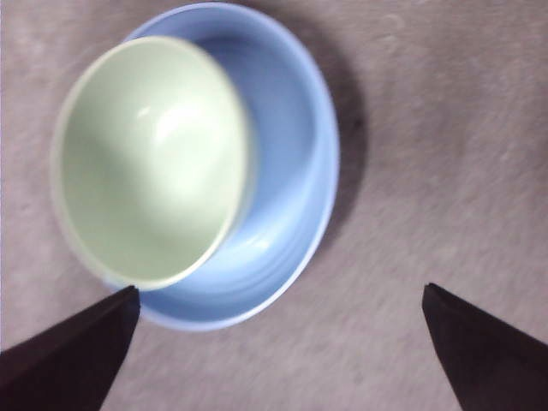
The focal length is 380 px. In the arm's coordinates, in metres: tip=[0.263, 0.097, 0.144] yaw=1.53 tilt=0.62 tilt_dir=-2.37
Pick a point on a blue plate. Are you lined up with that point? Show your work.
Blue plate: at (295, 183)
Spot straight below the gripper: (370, 263)
Gap right in the picture ≈ -0.046 m
Gap up in the picture ≈ 0.048 m
Picture right, in the arm's axes = (cos(yaw), sin(yaw)) = (cos(1.53), sin(1.53)) = (0.041, 0.999)
Picture up, in the arm's axes = (-sin(yaw), cos(yaw)) = (-0.999, 0.041)
Move = gap right · picture right + gap up · picture up = -0.046 · (0.041, 0.999) + 0.048 · (-0.999, 0.041) = (-0.050, -0.044) m
Goal = tip + move = (0.263, 0.097) + (-0.050, -0.044) = (0.213, 0.053) m
Distance to move = √((-0.050)² + (-0.044)²) = 0.067 m
Lined up (within 0.02 m)? 0.067 ≥ 0.02, so no
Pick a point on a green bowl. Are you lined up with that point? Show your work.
Green bowl: at (150, 163)
Spot straight below the gripper: (370, 263)
Gap right in the picture ≈ -0.155 m
Gap up in the picture ≈ 0.064 m
Picture right, in the arm's axes = (cos(yaw), sin(yaw)) = (cos(1.53), sin(1.53)) = (0.041, 0.999)
Picture up, in the arm's axes = (-sin(yaw), cos(yaw)) = (-0.999, 0.041)
Move = gap right · picture right + gap up · picture up = -0.155 · (0.041, 0.999) + 0.064 · (-0.999, 0.041) = (-0.070, -0.152) m
Goal = tip + move = (0.263, 0.097) + (-0.070, -0.152) = (0.193, -0.055) m
Distance to move = √((-0.070)² + (-0.152)²) = 0.167 m
Lined up (within 0.02 m)? 0.167 ≥ 0.02, so no
